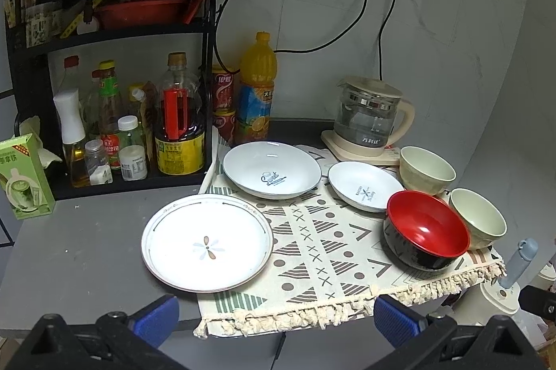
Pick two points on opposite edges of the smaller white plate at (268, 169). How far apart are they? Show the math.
Actual size ≈ 19.4 cm
Opposite edges: (223, 162), (320, 178)
Size in the image = √((320 - 223)² + (178 - 162)²) = 98 px
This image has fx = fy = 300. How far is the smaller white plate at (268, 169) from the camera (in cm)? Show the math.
Depth = focal length × actual size / size in the image = 300 × 19.4 / 98 = 59.4 cm
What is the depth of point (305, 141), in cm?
74.0
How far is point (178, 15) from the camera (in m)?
0.399
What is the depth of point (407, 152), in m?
0.673
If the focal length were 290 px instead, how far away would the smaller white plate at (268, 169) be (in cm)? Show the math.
Depth = focal length × actual size / size in the image = 290 × 19.4 / 98 = 57.4 cm
